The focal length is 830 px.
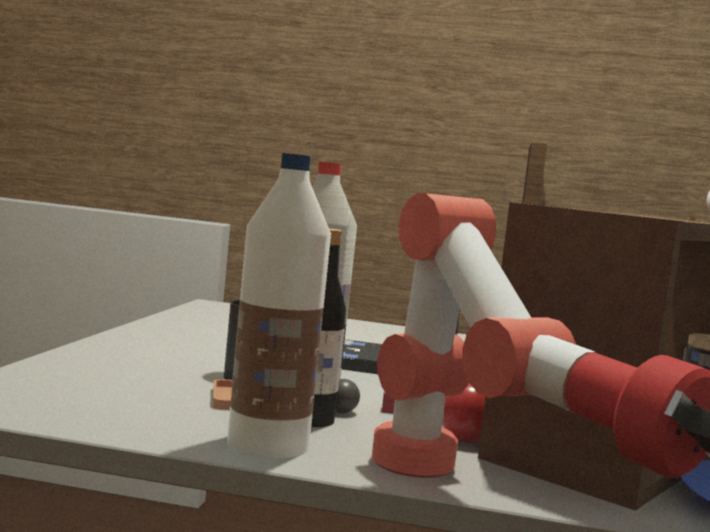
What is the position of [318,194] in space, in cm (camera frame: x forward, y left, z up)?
(107.5, 4.8, 9.2)

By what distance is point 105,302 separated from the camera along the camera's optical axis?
109.85 inches

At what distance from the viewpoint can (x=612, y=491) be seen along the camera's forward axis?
82.5 centimetres

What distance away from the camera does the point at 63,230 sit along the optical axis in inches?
109.98

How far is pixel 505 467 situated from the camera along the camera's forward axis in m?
0.900

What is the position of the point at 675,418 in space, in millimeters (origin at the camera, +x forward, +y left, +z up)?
(565, -218, -104)

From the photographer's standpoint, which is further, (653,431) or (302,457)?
(302,457)

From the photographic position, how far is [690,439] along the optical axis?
0.596 metres

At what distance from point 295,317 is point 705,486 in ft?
1.521

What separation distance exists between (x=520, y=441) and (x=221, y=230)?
1938mm

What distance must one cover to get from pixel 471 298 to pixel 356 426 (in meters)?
0.309

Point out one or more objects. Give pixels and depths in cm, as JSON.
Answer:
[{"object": "bottle", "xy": [280, 318], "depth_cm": 83.5}, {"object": "ball", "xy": [347, 396], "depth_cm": 102.3}]

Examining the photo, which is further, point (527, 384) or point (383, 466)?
point (383, 466)

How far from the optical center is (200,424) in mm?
938

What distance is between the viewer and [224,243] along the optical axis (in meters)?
2.728

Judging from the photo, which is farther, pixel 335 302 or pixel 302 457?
pixel 335 302

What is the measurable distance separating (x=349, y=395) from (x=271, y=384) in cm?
20.2

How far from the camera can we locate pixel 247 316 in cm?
84.8
